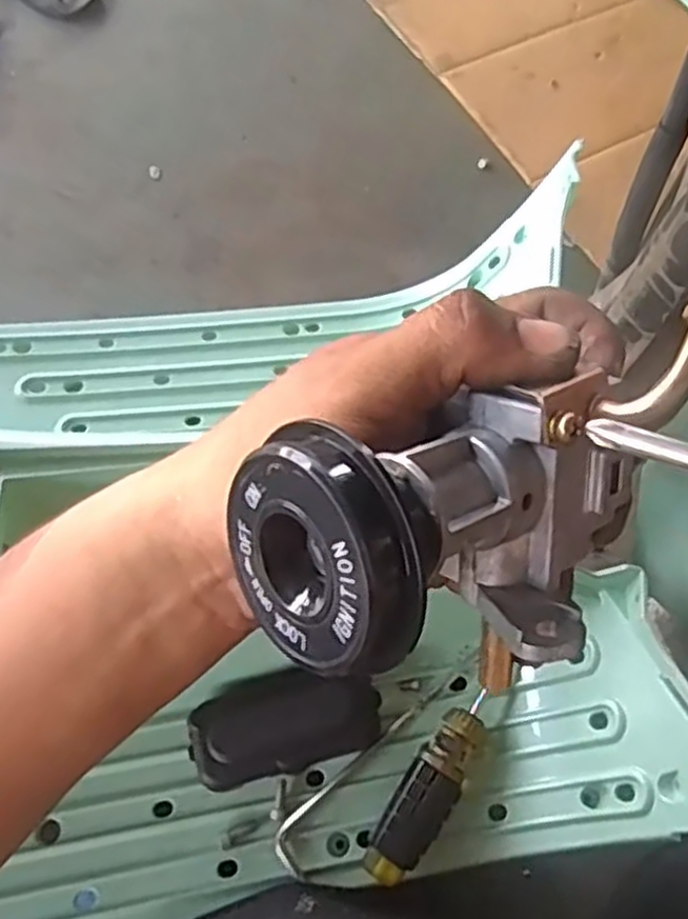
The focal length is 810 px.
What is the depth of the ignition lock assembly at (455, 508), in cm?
19.0
